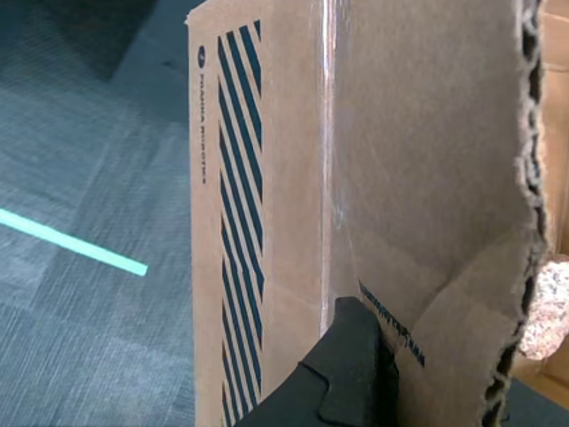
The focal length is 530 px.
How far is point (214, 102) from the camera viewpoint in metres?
0.183

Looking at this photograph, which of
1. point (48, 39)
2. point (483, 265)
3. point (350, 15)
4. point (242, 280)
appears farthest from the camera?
point (48, 39)

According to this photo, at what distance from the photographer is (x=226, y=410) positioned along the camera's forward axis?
0.635 ft

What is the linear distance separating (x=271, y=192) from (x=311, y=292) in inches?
1.29

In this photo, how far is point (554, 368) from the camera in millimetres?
337

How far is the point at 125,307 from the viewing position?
91.4cm

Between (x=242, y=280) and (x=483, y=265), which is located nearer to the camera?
(x=483, y=265)

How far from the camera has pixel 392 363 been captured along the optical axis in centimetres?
8.7

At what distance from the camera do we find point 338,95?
110mm

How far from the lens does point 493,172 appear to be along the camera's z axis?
0.063 metres

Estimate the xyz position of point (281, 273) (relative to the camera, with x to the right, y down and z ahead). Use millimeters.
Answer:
(-1, 16, 140)

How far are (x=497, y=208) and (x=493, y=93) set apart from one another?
1.4 centimetres

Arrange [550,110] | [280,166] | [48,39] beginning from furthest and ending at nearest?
[48,39] → [550,110] → [280,166]

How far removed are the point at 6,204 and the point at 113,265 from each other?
0.596 feet

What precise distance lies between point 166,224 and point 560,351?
28.08 inches

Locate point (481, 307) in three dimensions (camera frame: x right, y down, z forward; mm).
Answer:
(24, 11, 62)

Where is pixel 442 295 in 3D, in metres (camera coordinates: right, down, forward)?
(0.022, 0.012, 0.073)

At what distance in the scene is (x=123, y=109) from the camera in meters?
0.889

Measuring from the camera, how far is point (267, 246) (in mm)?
149

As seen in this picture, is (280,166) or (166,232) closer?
(280,166)

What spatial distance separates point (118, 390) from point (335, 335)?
0.931m

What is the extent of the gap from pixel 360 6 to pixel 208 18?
10.1cm

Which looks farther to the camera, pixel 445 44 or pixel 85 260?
pixel 85 260
